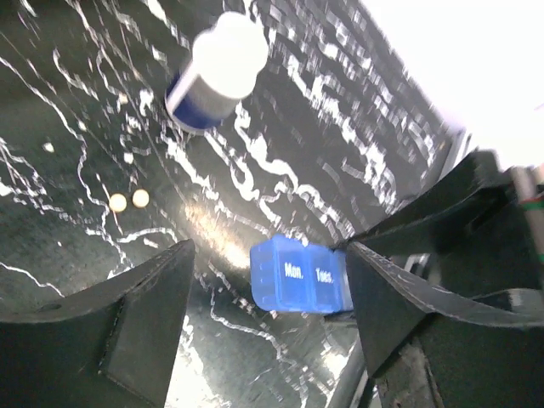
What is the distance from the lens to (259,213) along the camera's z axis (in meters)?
0.295

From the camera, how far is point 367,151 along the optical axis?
1.392 feet

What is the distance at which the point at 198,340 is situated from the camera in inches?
9.10

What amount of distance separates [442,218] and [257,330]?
161 mm

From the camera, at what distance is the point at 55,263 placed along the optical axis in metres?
0.195

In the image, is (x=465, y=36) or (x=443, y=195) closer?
(x=443, y=195)

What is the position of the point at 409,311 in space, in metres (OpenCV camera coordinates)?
(0.034, 0.026, 0.083)

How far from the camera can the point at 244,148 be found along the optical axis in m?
0.306

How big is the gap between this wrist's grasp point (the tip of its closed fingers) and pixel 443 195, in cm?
10.0

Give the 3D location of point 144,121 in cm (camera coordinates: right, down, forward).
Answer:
(-10.0, -6.6, 25.5)

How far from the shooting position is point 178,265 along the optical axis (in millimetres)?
126

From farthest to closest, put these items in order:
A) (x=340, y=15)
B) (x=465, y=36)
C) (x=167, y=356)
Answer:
(x=465, y=36) → (x=340, y=15) → (x=167, y=356)

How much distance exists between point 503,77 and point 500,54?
41 mm

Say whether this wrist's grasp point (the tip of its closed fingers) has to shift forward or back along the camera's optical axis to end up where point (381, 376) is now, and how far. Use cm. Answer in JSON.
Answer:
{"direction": "back", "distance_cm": 4.5}

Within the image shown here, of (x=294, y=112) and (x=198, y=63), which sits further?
(x=294, y=112)

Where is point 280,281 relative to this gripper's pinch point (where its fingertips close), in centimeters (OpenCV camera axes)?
(0.6, 2.0, 2.3)

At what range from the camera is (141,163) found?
244 millimetres

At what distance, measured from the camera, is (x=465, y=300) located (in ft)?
0.275

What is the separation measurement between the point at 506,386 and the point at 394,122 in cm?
48.3

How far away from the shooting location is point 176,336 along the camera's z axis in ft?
0.408

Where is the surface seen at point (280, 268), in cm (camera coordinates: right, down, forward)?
(0.4, 3.2, 17.5)

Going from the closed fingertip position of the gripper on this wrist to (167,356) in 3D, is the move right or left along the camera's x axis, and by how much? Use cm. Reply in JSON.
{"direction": "left", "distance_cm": 3.5}

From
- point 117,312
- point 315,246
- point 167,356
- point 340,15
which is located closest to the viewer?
point 117,312

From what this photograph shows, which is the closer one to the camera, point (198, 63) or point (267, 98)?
point (198, 63)

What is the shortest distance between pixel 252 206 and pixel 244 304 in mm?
84

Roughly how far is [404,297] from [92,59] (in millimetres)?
268

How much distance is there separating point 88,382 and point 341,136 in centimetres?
37.5
